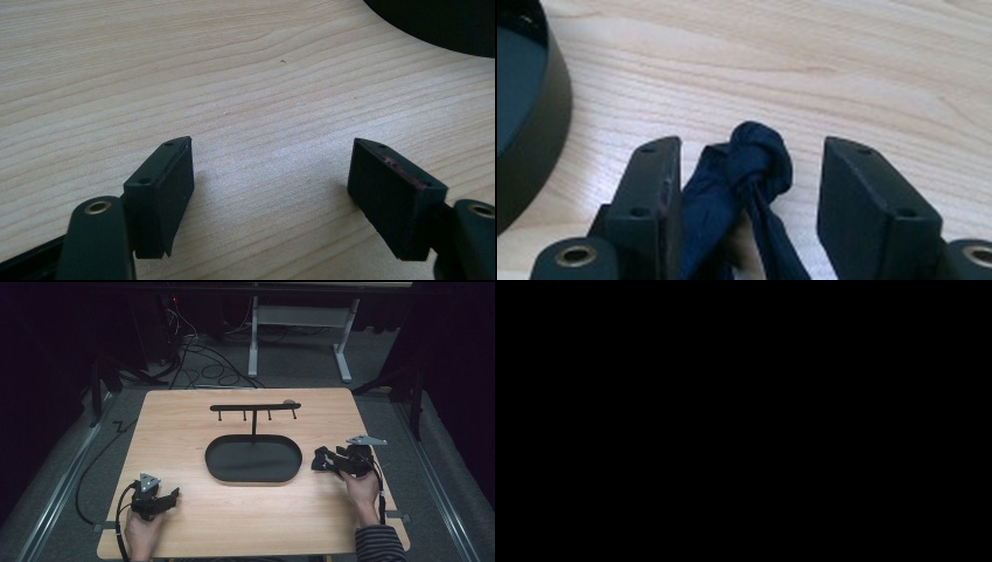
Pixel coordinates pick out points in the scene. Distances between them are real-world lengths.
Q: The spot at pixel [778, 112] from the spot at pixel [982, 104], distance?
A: Taking depth into account, the spot at pixel [778, 112] and the spot at pixel [982, 104] are 3.2 in apart.
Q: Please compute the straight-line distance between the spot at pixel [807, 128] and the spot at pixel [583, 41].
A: Measured point to point, the spot at pixel [807, 128] and the spot at pixel [583, 41] are 4.4 in apart.
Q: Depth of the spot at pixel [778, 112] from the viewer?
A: The camera is separated from the spot at pixel [778, 112] by 7.8 in.
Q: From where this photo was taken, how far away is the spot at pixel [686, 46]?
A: The estimated depth of the spot at pixel [686, 46] from the camera is 8.7 in.
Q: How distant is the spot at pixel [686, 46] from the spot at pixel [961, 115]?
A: Measured point to point, the spot at pixel [961, 115] and the spot at pixel [686, 46] are 4.7 in apart.
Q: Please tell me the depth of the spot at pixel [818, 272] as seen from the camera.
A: The spot at pixel [818, 272] lies at roughly 6.3 in from the camera.
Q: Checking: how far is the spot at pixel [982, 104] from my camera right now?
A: Looking through the camera, the spot at pixel [982, 104] is about 8.0 in away.
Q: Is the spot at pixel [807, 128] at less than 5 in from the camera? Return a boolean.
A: False
